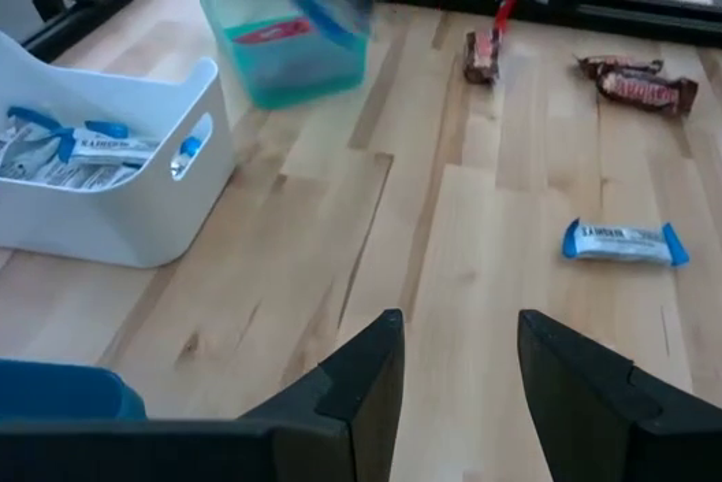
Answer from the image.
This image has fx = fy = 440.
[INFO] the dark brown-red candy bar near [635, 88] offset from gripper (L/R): right 7.8 inches
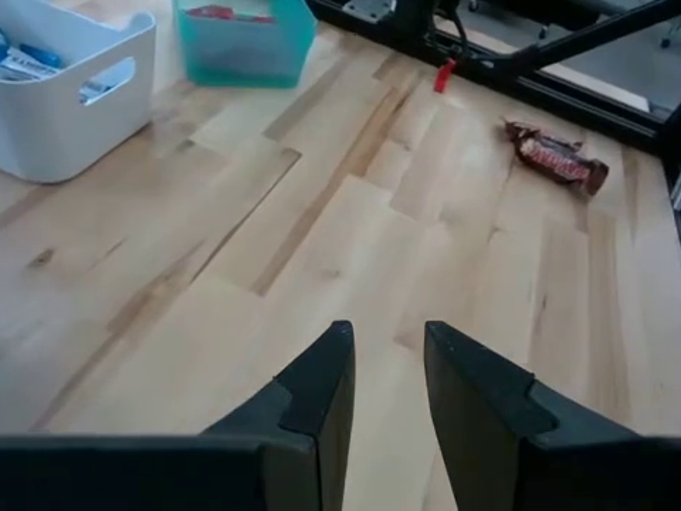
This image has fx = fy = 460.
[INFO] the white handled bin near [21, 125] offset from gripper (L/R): left 8.2 inches
